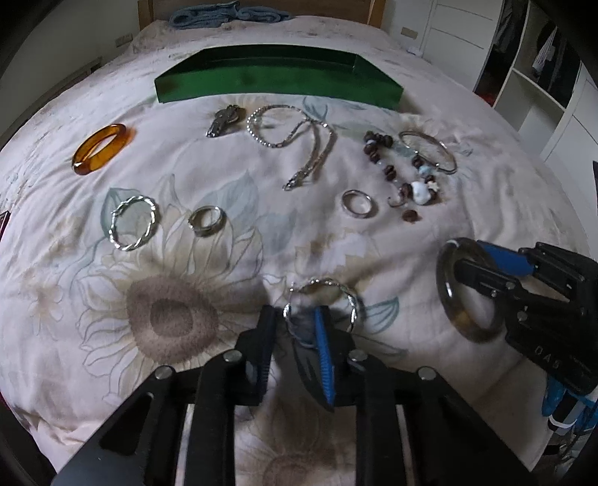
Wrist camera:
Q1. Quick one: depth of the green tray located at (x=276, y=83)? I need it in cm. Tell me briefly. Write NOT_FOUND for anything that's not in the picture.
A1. It's 20.5 cm away.

